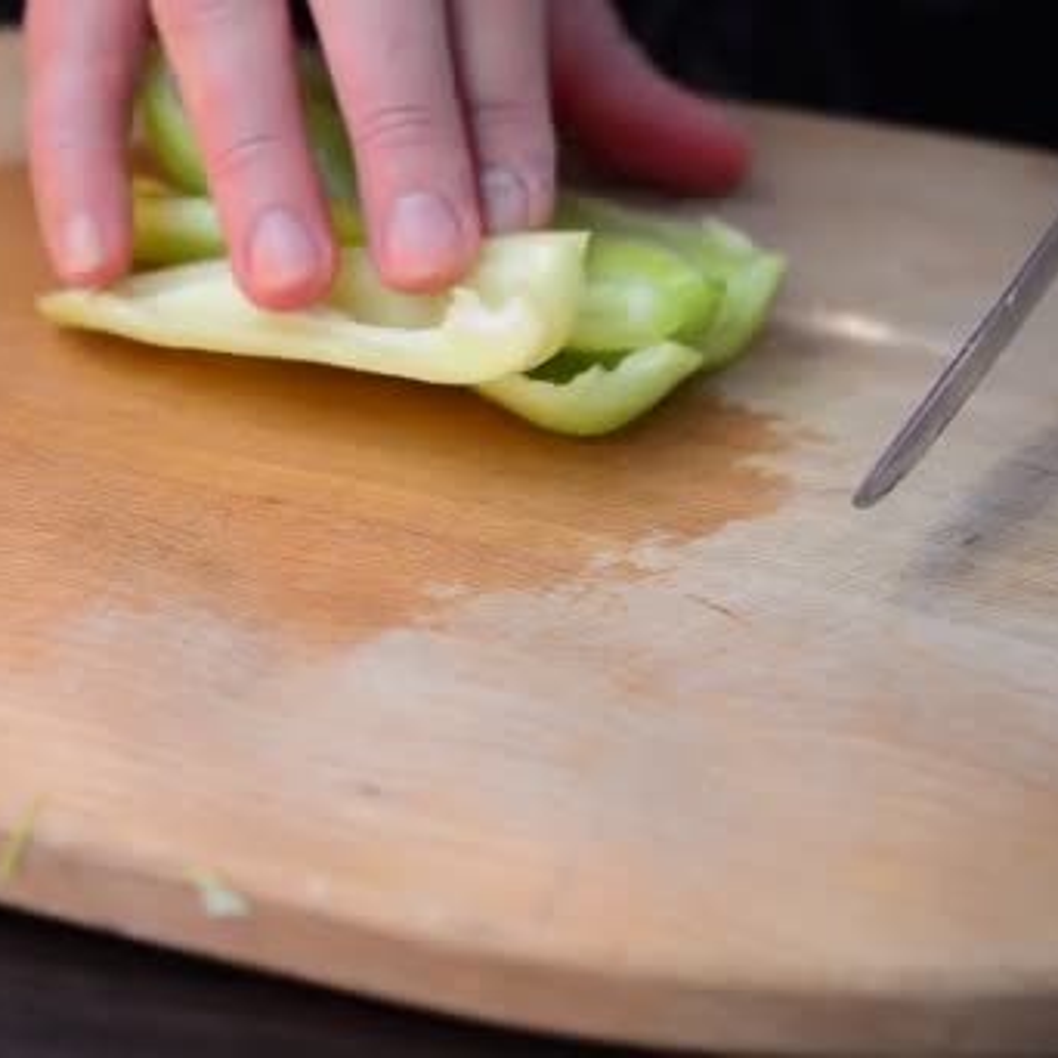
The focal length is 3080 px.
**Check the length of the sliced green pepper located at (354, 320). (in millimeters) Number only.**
100

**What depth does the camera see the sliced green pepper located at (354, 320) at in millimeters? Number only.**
600

